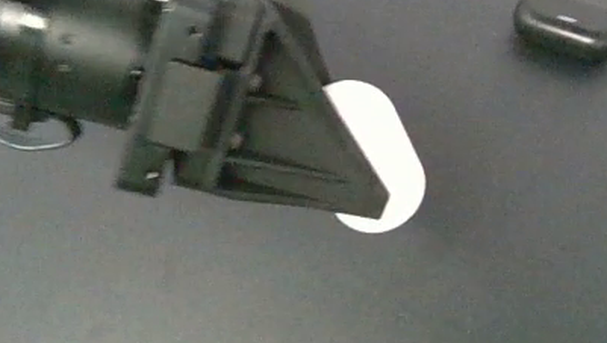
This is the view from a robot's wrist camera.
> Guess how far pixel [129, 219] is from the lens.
Depth: 38.7 cm.
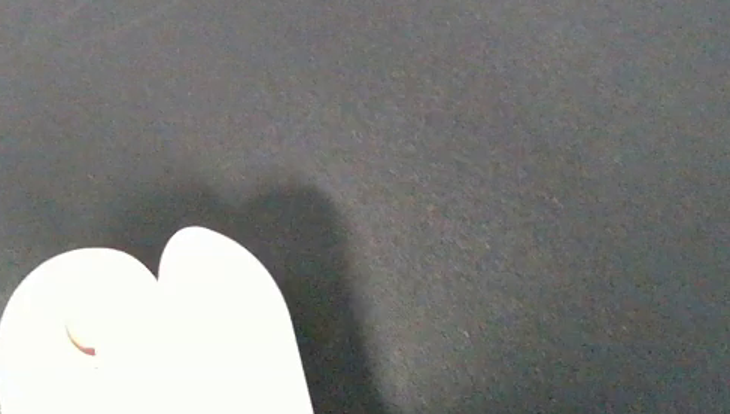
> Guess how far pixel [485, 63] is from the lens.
Depth: 11.6 cm.
